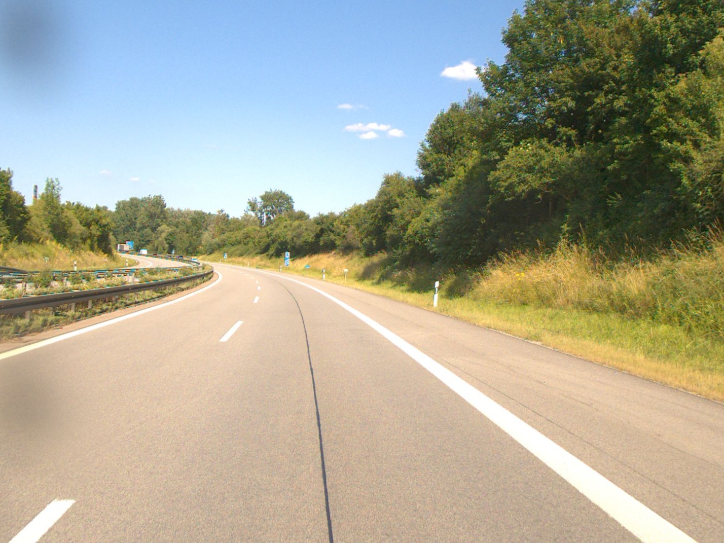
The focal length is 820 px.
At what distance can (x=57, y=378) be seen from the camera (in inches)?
433

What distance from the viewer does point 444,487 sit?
5802mm

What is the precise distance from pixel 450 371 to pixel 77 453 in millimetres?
6558

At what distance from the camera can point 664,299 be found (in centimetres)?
2136

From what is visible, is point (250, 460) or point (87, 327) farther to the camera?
point (87, 327)

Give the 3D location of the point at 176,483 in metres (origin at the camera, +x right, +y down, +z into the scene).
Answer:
(-1.30, 1.42, 5.73)

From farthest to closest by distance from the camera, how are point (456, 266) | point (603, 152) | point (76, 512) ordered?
1. point (456, 266)
2. point (603, 152)
3. point (76, 512)

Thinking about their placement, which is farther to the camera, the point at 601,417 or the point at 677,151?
the point at 677,151

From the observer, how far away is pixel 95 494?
5.45 metres

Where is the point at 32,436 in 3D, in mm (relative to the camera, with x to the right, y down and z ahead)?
(-2960, 1415, 7241)

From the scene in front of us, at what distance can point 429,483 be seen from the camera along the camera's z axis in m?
5.90

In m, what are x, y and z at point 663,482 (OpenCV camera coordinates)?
(2.18, 1.46, 6.05)

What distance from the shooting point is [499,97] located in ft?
130

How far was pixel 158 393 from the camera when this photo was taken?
975 centimetres

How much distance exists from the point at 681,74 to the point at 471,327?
531 inches

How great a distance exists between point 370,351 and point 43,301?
8703mm

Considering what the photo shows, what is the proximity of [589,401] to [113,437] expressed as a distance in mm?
5257

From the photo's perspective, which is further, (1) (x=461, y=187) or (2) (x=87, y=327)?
(1) (x=461, y=187)

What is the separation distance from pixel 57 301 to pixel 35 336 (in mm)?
2518

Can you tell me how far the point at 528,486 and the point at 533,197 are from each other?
39.3 m

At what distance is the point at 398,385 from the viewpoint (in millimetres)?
10647

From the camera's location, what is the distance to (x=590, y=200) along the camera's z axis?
1296 inches

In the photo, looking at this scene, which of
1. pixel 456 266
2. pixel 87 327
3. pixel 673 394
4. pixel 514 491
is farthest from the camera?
pixel 456 266
